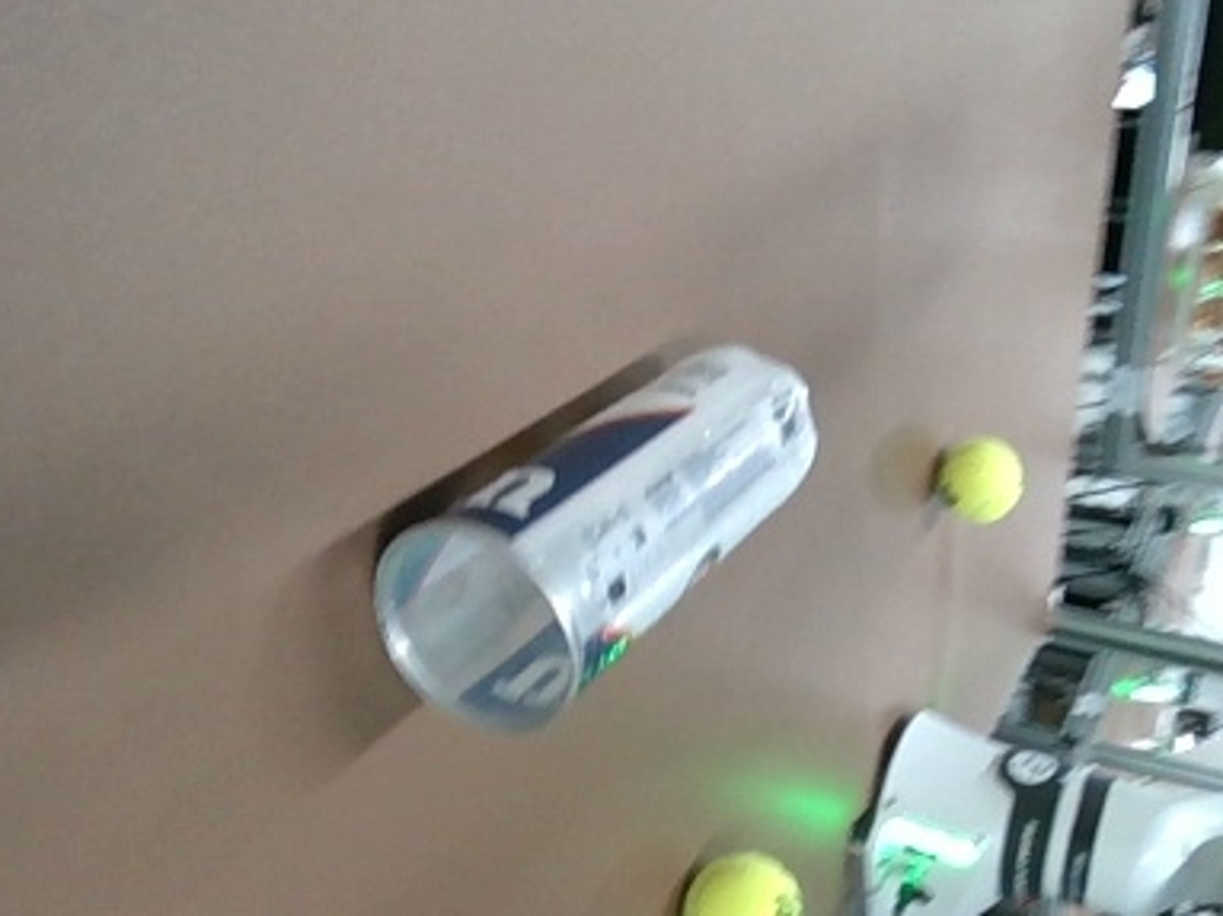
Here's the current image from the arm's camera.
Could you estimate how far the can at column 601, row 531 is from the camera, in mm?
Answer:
391 millimeters
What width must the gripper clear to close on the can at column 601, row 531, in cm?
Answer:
6.8 centimeters
